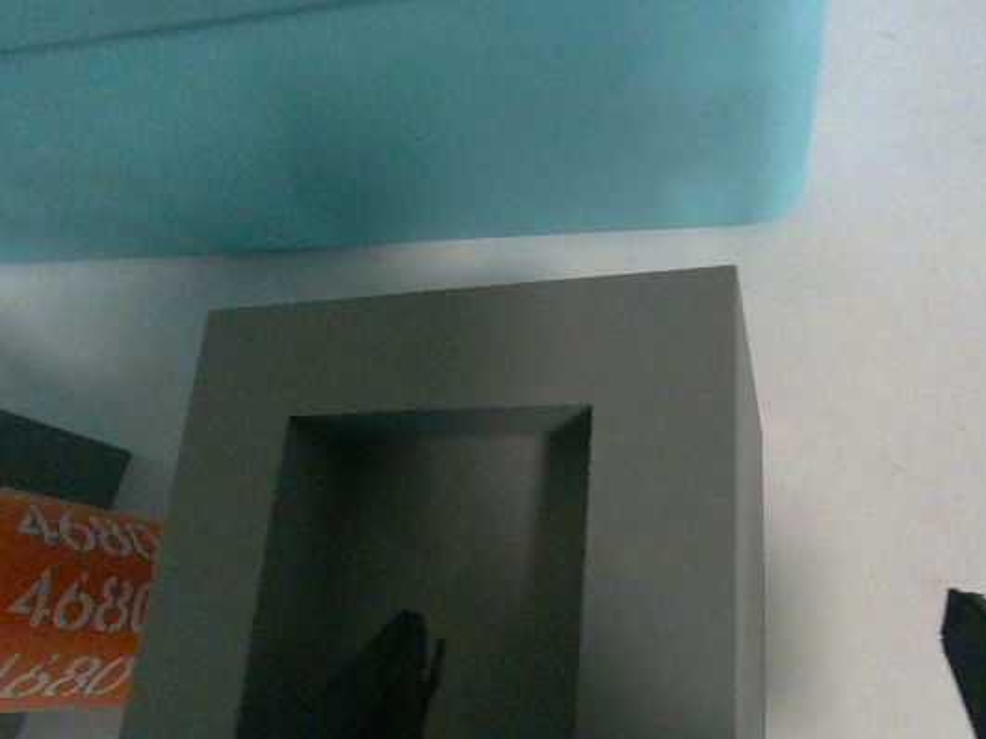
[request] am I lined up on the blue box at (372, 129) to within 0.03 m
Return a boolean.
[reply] False
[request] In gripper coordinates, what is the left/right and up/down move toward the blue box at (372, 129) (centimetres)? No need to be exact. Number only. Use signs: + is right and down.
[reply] [-6, -5]
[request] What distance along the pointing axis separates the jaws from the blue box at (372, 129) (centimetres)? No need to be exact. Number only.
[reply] 10
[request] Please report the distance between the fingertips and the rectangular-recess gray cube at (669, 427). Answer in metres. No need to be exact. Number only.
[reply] 0.03
